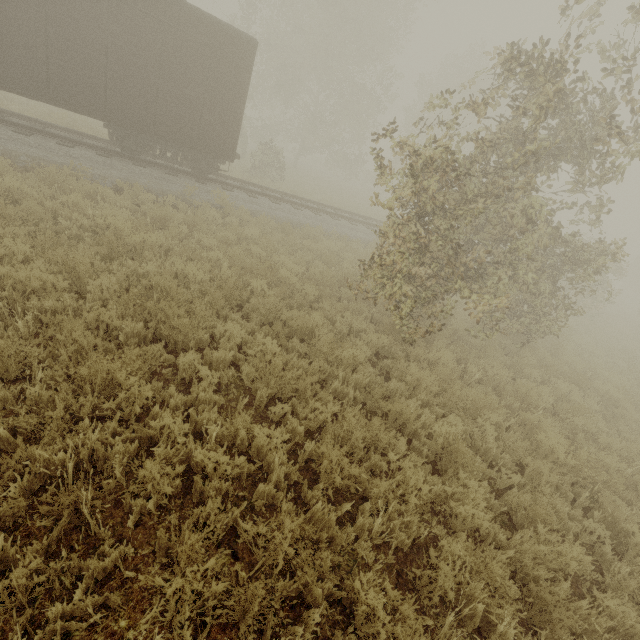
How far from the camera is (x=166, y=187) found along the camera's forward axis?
10914 millimetres

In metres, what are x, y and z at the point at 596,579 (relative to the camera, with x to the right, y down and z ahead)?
(3.69, 3.47, 4.27)

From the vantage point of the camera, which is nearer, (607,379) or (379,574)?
(379,574)

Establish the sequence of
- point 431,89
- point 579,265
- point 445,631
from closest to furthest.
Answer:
point 445,631, point 579,265, point 431,89

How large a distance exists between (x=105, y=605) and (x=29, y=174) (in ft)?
34.2

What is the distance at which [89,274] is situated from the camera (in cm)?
545

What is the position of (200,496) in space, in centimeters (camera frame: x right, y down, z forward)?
(-125, 185, 336)

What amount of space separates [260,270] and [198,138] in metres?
6.59

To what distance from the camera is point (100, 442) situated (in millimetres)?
3186

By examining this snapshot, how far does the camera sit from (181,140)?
10867 mm

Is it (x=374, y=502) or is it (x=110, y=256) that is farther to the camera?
(x=110, y=256)

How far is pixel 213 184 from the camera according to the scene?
42.2 ft

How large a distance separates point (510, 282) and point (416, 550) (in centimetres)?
653

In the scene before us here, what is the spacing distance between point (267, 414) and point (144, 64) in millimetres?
11065

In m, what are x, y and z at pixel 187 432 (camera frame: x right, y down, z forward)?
(-1.67, 1.42, 4.04)

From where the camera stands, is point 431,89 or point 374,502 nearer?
point 374,502

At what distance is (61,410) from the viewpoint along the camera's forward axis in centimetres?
321

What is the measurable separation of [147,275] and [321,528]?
5.67 m

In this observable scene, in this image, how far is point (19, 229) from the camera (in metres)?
6.20

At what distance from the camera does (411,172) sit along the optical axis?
18.7 ft

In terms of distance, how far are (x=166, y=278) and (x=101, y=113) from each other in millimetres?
7470

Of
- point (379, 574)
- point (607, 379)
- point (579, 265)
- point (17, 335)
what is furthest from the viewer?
point (607, 379)

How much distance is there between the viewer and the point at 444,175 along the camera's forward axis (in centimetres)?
625
